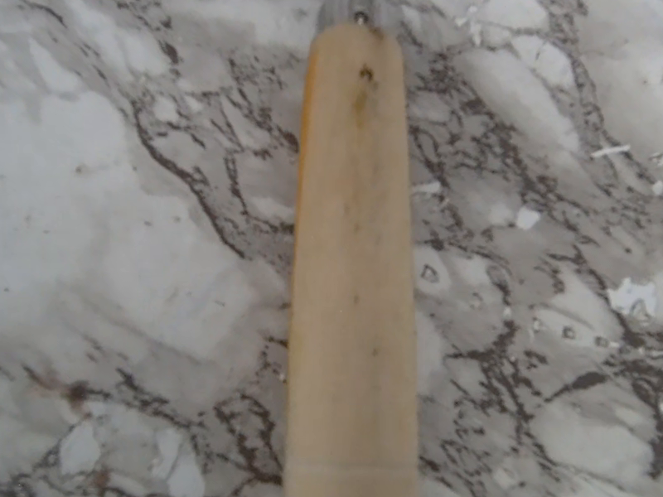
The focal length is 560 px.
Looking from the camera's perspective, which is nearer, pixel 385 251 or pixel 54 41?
pixel 385 251

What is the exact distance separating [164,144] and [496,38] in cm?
8.6

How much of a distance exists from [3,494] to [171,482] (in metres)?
0.03

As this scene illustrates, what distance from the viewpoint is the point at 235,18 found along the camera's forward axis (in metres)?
0.13

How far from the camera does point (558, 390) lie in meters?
0.12

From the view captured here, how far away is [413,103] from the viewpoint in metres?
0.13

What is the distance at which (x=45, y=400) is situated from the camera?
0.328ft

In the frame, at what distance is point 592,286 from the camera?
0.13 metres

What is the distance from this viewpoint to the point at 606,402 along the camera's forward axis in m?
0.12

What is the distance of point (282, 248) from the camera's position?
0.383ft

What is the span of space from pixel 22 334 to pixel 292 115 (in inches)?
2.70

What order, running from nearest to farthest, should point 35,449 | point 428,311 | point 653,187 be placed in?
point 35,449
point 428,311
point 653,187

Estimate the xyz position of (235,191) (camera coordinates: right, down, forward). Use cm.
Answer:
(-2.0, -1.1, 11.8)

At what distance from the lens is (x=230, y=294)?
112 millimetres

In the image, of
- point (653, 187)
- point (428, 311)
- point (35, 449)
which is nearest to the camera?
point (35, 449)

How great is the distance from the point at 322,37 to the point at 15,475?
3.73 inches

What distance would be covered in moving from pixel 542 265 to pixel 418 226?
0.098 feet

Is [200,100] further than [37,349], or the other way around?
[200,100]

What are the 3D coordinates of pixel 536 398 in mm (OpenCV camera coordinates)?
(43, 30, 118)

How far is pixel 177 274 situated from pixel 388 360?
46 mm

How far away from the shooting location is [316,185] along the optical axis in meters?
0.10

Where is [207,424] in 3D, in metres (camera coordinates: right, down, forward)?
(-0.023, 0.031, 0.104)

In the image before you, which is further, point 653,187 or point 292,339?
point 653,187
